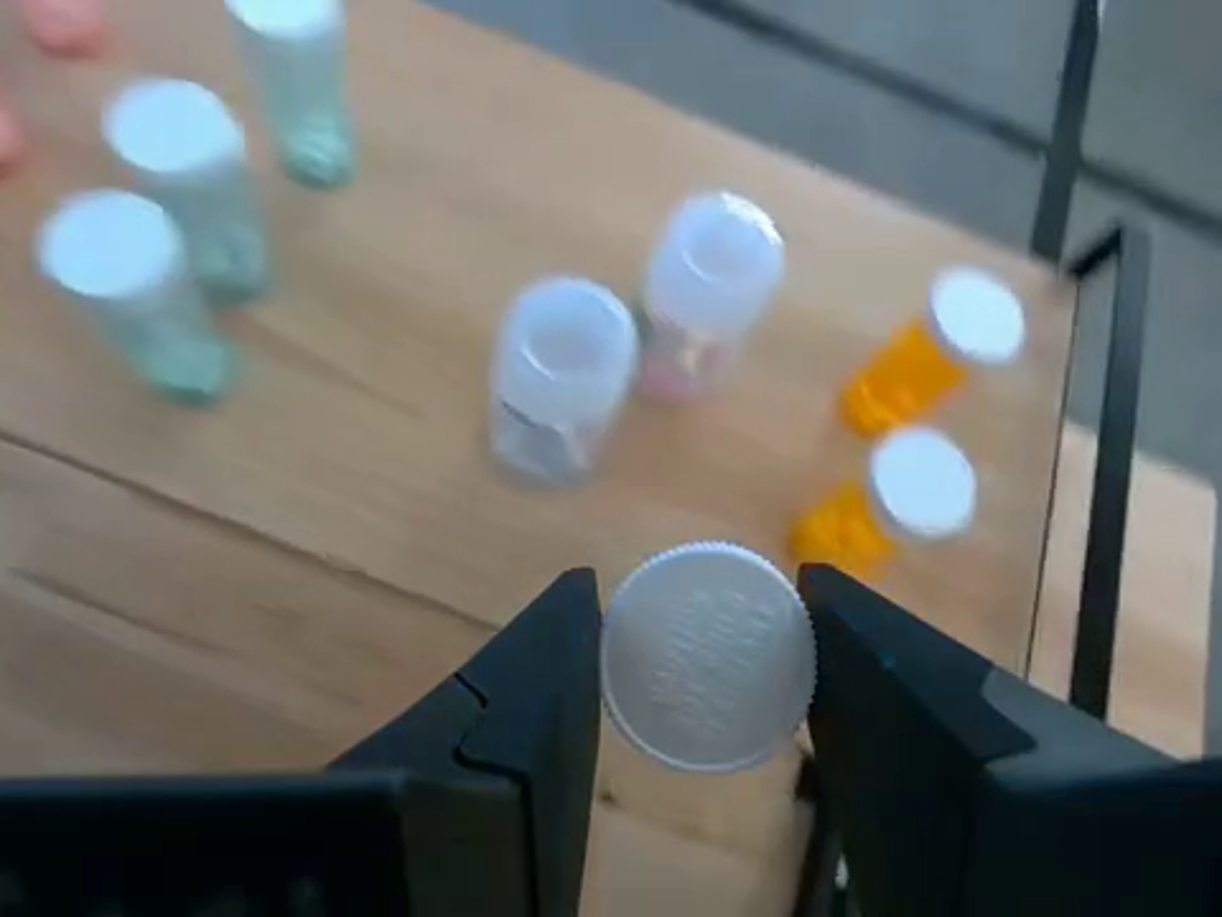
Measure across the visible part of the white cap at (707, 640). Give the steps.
Real span ≈ 2.5 cm
Endpoints: (707, 543), (707, 770)
Span in pixels = 770 - 543 = 227 px
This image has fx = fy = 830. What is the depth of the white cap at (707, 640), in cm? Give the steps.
Distance from the camera = focal length · real span / span in pixels = 830 · 2.5 / 227 = 9.1 cm
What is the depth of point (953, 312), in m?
0.21
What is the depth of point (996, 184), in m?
1.69
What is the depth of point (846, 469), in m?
0.26
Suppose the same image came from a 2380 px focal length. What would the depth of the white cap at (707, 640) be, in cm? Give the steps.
Distance from the camera = focal length · real span / span in pixels = 2380 · 2.5 / 227 = 26.2 cm
